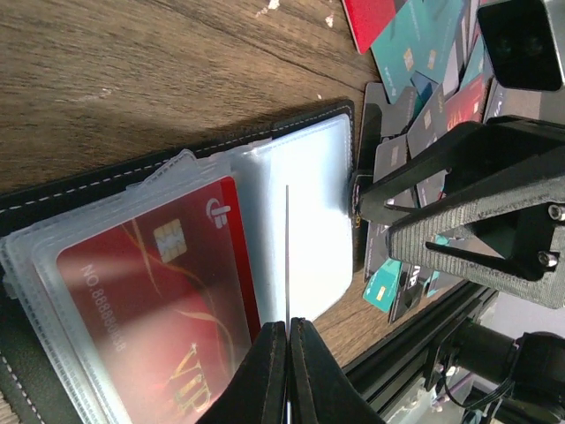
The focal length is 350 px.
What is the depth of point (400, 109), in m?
0.204
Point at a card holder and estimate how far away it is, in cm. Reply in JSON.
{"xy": [32, 389], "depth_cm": 9.1}
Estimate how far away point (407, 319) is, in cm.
32.1
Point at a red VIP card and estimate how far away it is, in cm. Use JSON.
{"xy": [155, 284], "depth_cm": 9.6}
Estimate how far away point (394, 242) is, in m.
0.147
